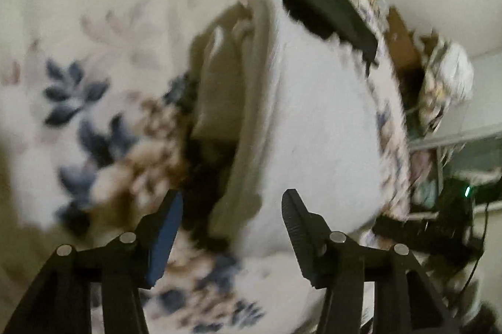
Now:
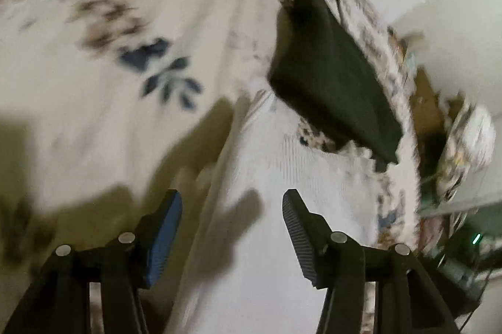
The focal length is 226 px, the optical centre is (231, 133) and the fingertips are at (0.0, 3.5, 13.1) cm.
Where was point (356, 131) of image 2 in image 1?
[338, 29]
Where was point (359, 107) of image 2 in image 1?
[337, 14]
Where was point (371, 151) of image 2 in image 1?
[352, 45]
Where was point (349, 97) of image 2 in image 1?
[328, 6]
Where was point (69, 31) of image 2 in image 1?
out of view
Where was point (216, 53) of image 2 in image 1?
out of view
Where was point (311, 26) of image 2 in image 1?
out of view
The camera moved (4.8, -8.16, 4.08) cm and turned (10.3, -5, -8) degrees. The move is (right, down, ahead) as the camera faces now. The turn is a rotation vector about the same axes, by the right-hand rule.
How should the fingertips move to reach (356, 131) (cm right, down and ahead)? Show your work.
Match in image 1: (338, 29)
Lens distortion: too large to triangulate
Depth by eye ≈ 26.3 cm
Right of the camera ≈ 16.5 cm
Down from the camera ≈ -0.2 cm
Offset = (right, down, depth) - fingertips = (16.5, -0.2, 26.3) - (0.0, 3.5, 13.1) = (16.5, -3.7, 13.2) cm
Between the fingers? no
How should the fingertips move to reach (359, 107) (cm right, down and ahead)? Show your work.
Match in image 1: (337, 14)
Lens distortion: too large to triangulate
Depth by eye ≈ 28.9 cm
Right of the camera ≈ 18.7 cm
Down from the camera ≈ -3.8 cm
Offset = (right, down, depth) - fingertips = (18.7, -3.8, 28.9) - (0.0, 3.5, 13.1) = (18.7, -7.3, 15.8) cm
Between the fingers? no
